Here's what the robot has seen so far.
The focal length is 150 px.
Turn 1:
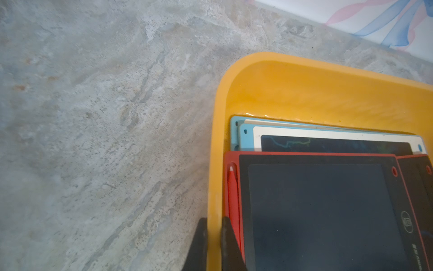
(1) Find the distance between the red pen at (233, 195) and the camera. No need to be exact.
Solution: 6 inches
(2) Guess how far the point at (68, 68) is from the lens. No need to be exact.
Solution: 6 inches
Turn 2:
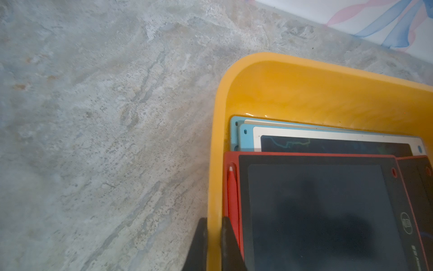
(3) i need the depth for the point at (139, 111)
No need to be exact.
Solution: 6 inches
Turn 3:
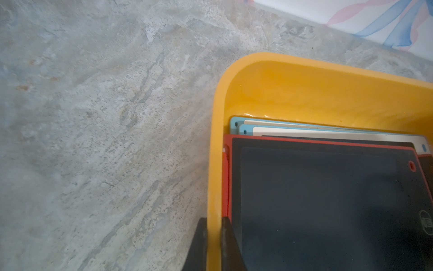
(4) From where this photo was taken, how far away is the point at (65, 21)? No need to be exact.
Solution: 7 inches
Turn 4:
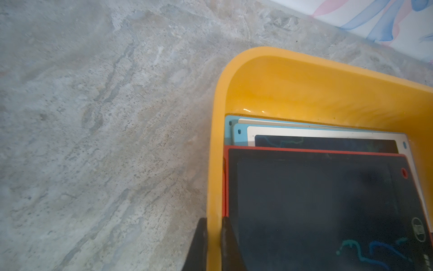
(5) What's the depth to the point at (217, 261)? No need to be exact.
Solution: 3 inches
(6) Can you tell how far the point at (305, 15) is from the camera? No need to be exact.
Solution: 10 inches
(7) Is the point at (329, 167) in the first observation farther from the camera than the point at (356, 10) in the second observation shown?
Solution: No
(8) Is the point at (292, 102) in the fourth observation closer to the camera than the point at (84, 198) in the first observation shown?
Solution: No
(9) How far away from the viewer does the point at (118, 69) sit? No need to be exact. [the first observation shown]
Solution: 7 inches
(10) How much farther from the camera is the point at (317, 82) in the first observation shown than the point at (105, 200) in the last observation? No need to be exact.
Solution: 1 inch
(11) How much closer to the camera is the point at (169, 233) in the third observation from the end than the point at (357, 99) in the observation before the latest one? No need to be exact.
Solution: 1 inch
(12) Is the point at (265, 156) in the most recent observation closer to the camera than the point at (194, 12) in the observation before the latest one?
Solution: Yes
